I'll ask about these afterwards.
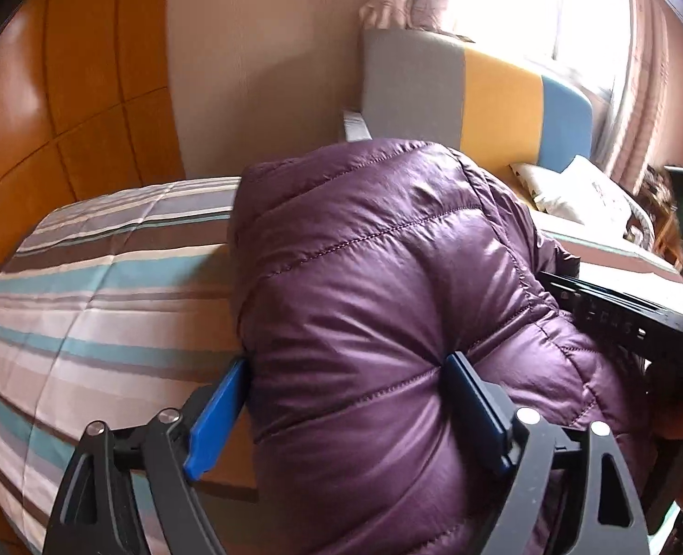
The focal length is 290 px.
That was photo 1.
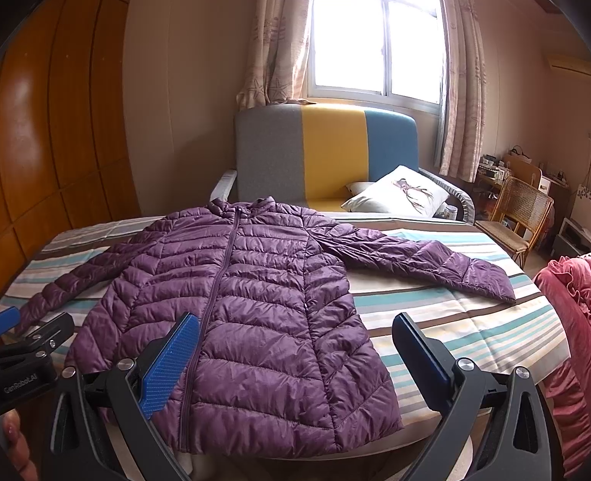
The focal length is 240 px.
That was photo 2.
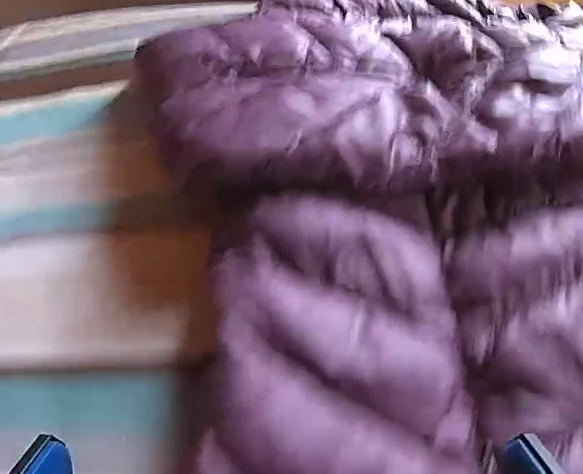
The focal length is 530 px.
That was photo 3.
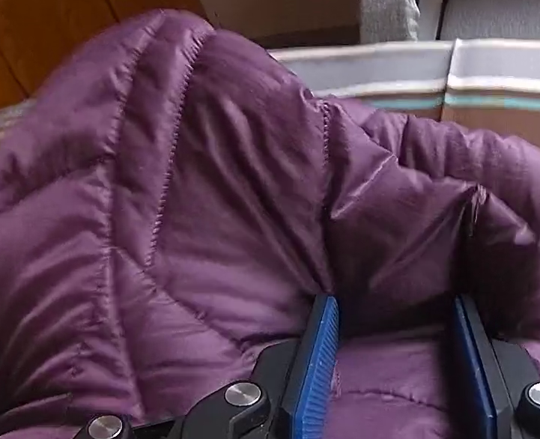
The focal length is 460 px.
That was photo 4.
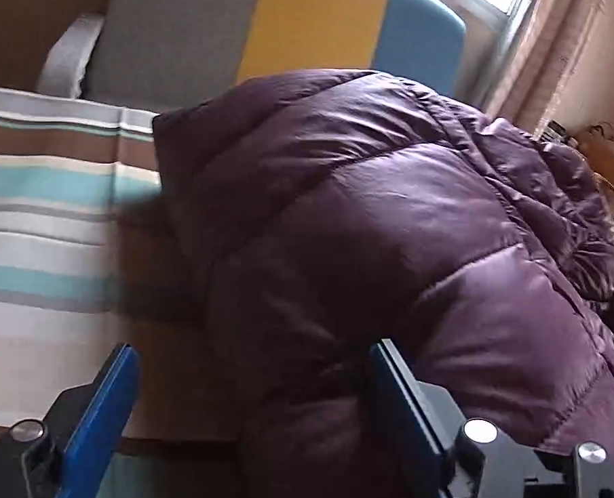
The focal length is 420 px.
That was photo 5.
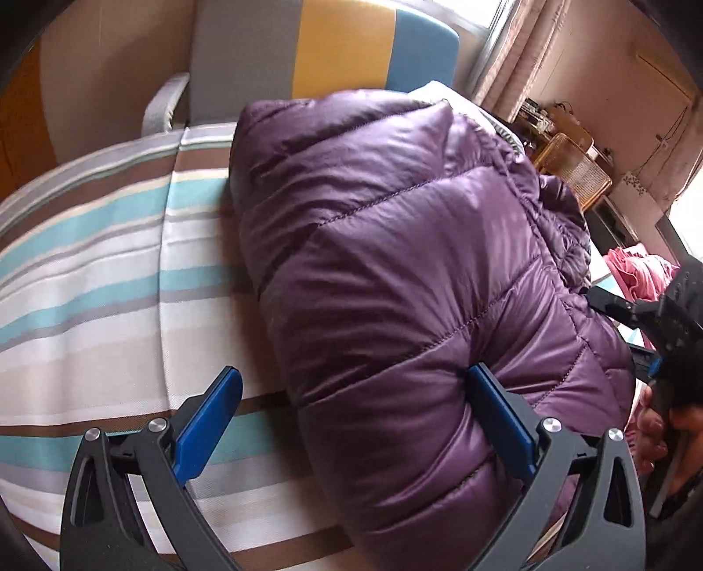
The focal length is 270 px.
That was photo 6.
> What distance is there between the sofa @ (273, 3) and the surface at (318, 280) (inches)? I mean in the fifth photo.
38.7
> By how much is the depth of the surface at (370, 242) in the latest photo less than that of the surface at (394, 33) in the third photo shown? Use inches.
7.3
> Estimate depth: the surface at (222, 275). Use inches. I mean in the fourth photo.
4.8
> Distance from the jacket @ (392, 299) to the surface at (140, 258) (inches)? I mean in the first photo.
11.2
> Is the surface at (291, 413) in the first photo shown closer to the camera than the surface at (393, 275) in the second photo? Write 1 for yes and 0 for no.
1
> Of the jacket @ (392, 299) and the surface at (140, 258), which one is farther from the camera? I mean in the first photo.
surface at (140, 258)
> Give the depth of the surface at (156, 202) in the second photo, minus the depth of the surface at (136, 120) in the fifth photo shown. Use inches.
45.8
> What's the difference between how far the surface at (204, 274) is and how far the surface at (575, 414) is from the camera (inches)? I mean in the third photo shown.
2.7
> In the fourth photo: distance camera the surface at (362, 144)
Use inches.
4.7
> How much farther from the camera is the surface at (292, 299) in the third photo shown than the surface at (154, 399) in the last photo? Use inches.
2.1
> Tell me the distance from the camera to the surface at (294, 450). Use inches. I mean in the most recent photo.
4.9
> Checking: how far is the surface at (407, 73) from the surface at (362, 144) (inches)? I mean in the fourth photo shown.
6.1
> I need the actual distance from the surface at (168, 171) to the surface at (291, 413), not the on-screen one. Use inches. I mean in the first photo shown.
54.3
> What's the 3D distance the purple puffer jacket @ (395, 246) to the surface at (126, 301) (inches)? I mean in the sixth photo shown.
6.5
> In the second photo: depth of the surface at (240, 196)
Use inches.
47.3
